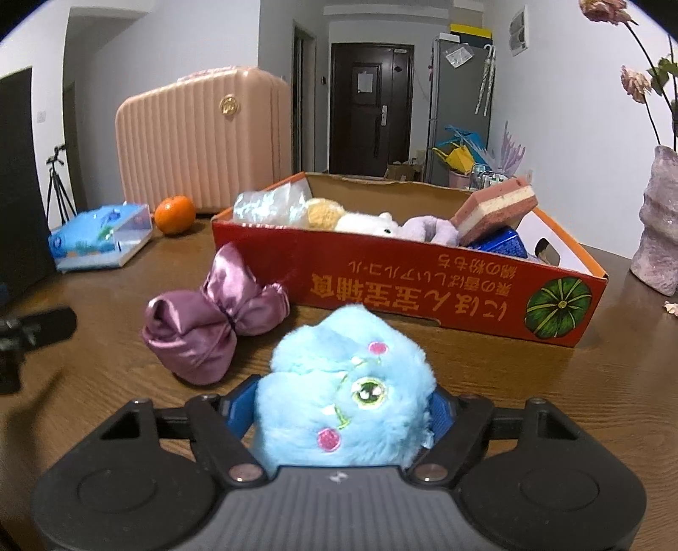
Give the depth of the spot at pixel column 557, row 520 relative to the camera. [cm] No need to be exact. 3 cm.
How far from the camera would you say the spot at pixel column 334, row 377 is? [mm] 115 mm.
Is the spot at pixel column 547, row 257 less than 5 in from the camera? No.
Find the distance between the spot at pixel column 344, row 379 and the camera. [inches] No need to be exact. 4 in.
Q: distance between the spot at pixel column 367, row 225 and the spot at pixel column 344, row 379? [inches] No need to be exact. 8 in.
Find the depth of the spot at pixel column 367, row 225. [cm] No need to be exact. 30 cm.
